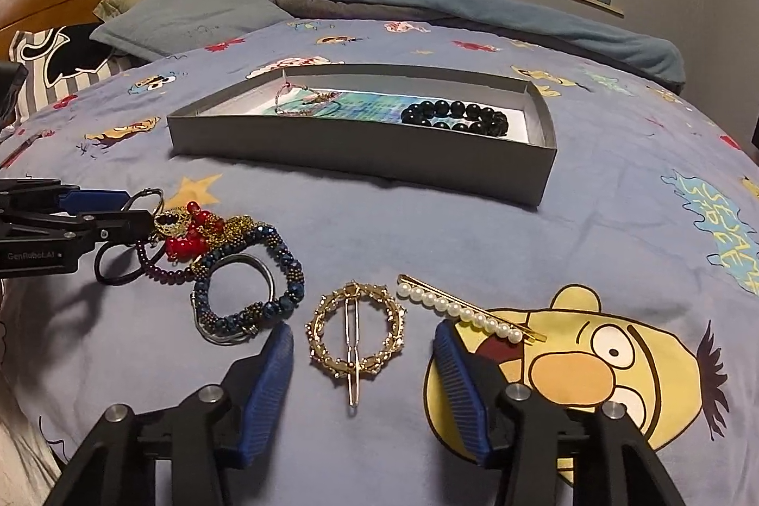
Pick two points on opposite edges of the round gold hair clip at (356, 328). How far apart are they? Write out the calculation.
Physical size ~ 4.1 cm
Edge pixels: (324, 371), (387, 289)
Apparent size = sqrt((387 - 324)**2 + (371 - 289)**2) = 103 px
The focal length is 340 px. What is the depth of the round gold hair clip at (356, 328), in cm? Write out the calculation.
Distance = focal length * physical size / apparent size = 340 * 4.1 / 103 = 13.5 cm
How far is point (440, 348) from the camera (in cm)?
11.1
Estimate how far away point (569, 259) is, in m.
0.135
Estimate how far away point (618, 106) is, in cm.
37.9
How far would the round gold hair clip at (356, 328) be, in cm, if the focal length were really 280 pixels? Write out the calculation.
Distance = focal length * physical size / apparent size = 280 * 4.1 / 103 = 11.1 cm
